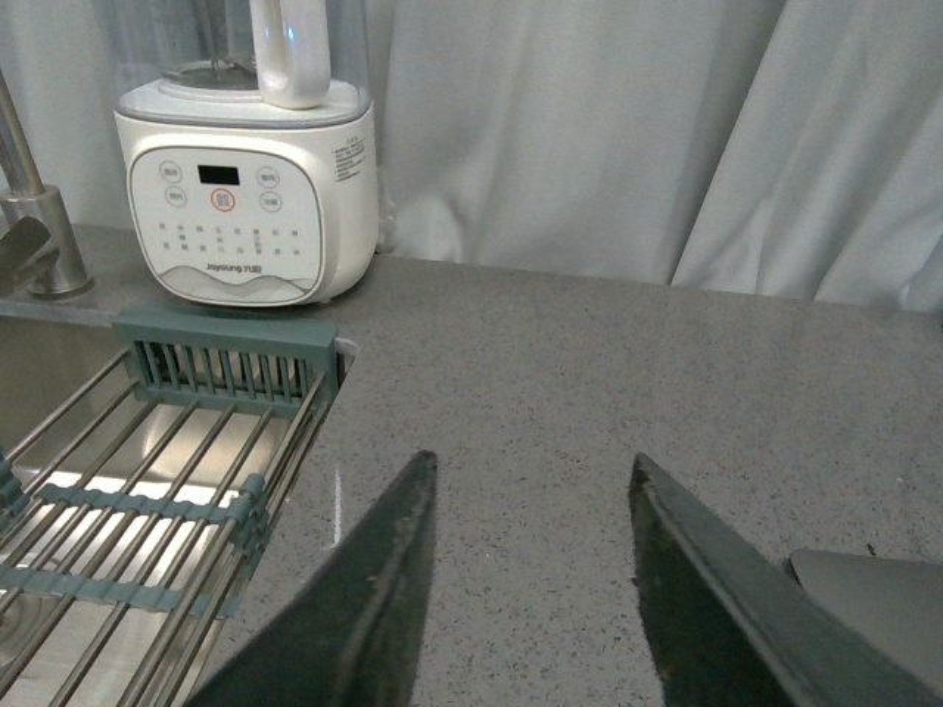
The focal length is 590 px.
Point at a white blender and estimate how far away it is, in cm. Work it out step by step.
Location: (243, 118)
Edge pixels: (124, 153), (374, 153)
Span in the image = 374 - 124 = 250 px
Physical span: about 19.8 cm
Distance from the camera = focal length * physical span / span in the image = 590 * 19.8 / 250 = 46.7 cm
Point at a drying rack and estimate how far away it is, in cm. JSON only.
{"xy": [221, 396], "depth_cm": 54.6}
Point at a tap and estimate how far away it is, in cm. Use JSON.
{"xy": [40, 257], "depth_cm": 51.3}
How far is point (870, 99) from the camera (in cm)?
55.6
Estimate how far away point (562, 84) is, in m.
0.551
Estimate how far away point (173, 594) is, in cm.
37.2
